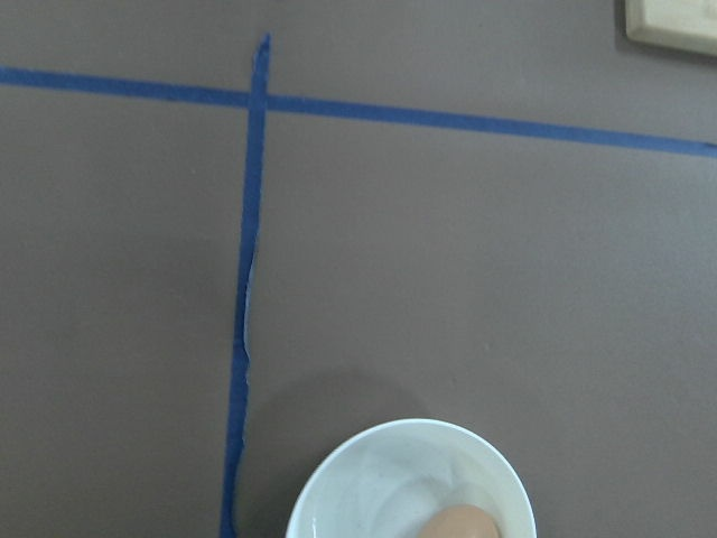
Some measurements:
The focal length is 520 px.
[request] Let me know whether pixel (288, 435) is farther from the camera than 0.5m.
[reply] no
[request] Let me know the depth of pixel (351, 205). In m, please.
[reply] 0.299m
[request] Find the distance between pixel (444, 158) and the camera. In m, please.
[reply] 0.313m
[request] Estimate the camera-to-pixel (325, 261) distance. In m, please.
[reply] 0.294m
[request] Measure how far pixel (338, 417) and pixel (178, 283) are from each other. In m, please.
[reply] 0.113m
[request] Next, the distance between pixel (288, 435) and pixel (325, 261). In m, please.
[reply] 0.097m
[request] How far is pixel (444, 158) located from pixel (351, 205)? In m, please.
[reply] 0.065m
